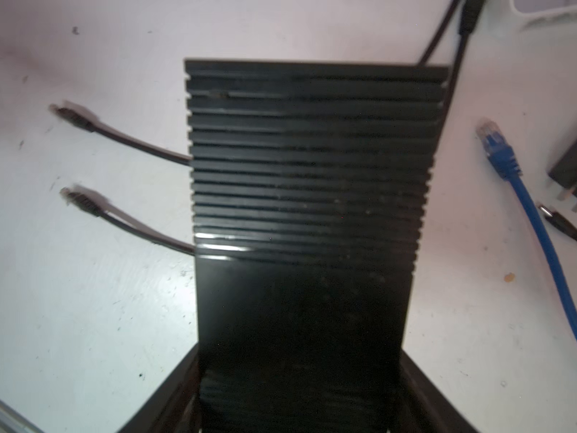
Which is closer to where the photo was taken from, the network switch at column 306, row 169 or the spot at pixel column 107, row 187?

the network switch at column 306, row 169

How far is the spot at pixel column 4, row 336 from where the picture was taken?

0.256 meters

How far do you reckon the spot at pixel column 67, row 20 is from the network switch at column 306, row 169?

0.343 meters

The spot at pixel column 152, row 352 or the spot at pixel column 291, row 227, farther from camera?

the spot at pixel column 152, row 352

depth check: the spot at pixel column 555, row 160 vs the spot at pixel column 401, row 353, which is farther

the spot at pixel column 555, row 160

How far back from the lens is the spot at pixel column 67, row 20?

0.248 meters

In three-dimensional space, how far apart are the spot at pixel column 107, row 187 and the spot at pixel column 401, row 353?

0.277 meters

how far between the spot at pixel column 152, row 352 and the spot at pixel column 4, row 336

0.171 meters

